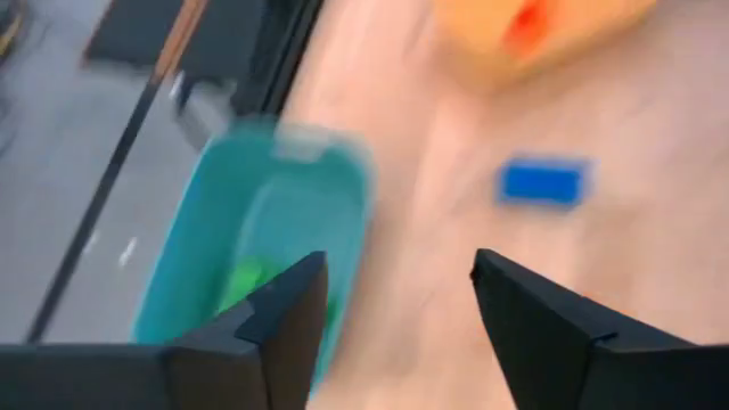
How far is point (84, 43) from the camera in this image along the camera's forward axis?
1.67 metres

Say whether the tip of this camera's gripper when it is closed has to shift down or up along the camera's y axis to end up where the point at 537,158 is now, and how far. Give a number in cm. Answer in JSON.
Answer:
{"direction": "up", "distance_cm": 6.3}

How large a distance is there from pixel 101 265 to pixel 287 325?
1570 mm

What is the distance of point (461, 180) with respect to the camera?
33.1cm

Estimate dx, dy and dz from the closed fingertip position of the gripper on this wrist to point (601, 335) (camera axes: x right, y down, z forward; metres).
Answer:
(0.028, 0.002, -0.050)

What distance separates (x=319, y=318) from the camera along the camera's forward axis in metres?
0.09

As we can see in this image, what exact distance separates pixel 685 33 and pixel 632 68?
0.06 m

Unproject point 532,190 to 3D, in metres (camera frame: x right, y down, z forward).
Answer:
(0.134, -0.015, 0.300)

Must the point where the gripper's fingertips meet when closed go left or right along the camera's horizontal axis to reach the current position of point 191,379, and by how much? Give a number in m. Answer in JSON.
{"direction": "left", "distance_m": 0.030}

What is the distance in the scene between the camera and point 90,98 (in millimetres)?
1566

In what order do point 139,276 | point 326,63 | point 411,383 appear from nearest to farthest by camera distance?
point 411,383 < point 326,63 < point 139,276

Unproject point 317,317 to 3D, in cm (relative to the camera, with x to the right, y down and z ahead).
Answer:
(-1.2, 2.7, 9.1)

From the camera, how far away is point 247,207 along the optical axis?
34.7 centimetres

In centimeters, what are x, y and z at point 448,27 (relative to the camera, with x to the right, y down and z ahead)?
(8.1, -18.3, 37.1)

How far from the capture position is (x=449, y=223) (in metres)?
0.32

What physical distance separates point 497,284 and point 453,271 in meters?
0.23

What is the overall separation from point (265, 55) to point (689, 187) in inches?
16.31

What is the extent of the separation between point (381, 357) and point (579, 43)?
327 millimetres

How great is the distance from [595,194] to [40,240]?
71.17 inches

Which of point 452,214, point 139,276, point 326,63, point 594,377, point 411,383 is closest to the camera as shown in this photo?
point 594,377

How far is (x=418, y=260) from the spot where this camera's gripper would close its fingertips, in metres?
0.21

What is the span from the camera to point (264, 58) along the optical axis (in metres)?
0.40

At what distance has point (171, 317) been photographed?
0.925 ft

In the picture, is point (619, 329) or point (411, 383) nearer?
point (619, 329)

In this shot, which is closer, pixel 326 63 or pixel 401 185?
pixel 401 185

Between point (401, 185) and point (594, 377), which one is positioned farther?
point (401, 185)

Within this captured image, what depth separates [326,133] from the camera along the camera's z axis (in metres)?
0.37
